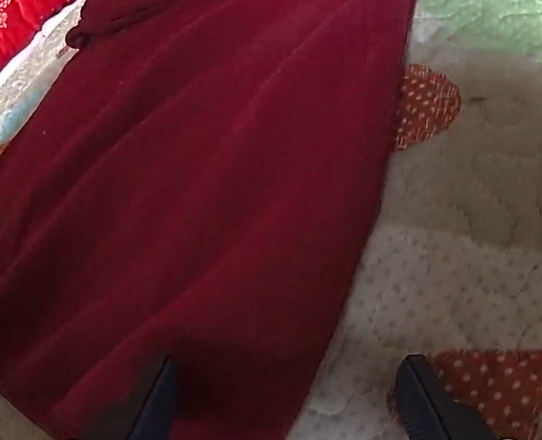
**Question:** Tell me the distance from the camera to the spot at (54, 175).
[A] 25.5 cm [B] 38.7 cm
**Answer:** [A] 25.5 cm

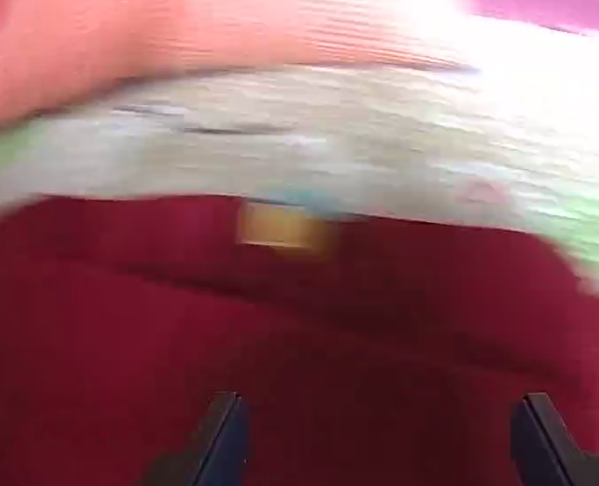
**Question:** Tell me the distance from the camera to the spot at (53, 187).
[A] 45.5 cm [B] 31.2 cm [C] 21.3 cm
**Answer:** [B] 31.2 cm

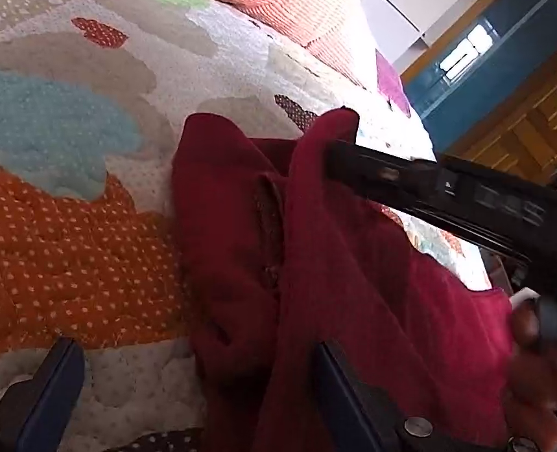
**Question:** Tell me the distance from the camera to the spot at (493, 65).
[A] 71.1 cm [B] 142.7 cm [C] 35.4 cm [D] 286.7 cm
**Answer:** [D] 286.7 cm

